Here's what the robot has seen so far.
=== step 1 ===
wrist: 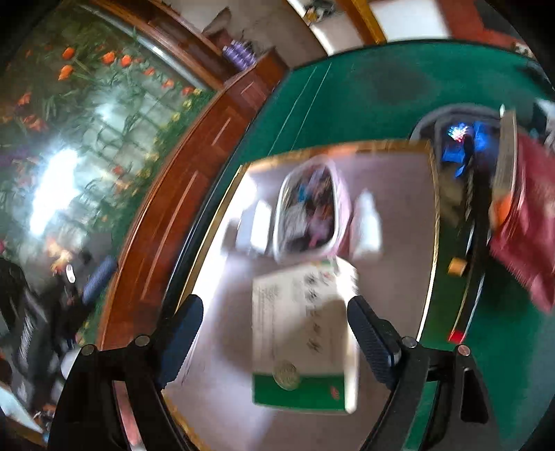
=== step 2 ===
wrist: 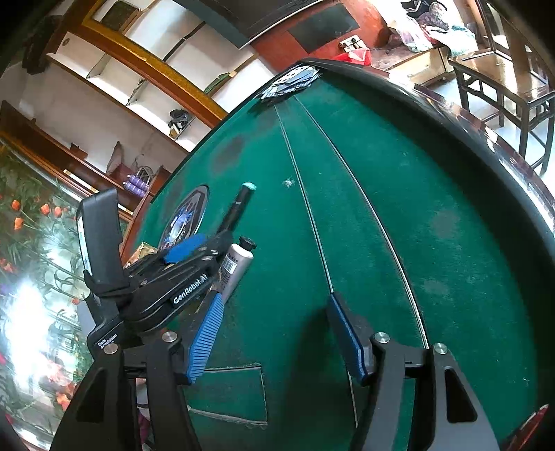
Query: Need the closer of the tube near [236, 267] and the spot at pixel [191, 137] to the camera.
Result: The tube near [236, 267]
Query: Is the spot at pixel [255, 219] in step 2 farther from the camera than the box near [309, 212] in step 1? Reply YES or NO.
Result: YES
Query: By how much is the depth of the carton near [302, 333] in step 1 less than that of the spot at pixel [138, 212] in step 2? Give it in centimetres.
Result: 130 cm
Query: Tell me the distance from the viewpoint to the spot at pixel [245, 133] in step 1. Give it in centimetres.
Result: Around 40 cm
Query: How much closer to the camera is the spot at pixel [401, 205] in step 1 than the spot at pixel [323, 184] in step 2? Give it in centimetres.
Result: 4 cm
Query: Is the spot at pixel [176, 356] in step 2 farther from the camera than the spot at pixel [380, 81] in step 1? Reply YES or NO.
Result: NO
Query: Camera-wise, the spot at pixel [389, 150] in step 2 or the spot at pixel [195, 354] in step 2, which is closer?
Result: The spot at pixel [195, 354] in step 2
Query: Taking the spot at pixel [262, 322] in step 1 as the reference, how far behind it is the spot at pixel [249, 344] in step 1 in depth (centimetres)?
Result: Around 5 cm
